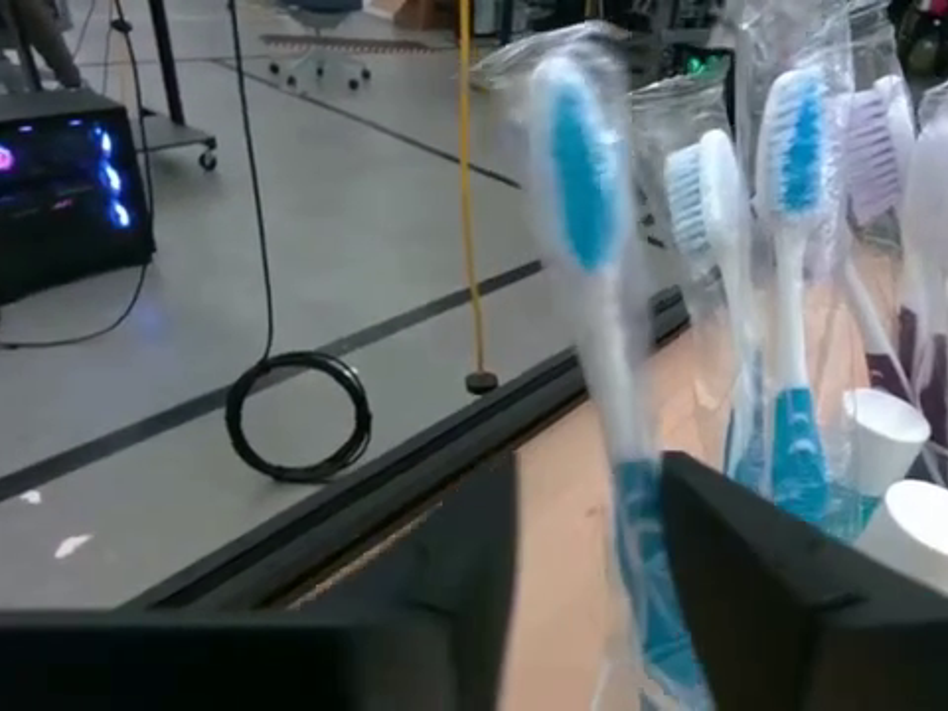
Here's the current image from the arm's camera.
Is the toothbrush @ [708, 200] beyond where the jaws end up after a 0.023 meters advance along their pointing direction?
Yes.

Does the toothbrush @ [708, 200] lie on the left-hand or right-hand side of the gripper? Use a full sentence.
With the gripper as reference, the toothbrush @ [708, 200] sits to the right.

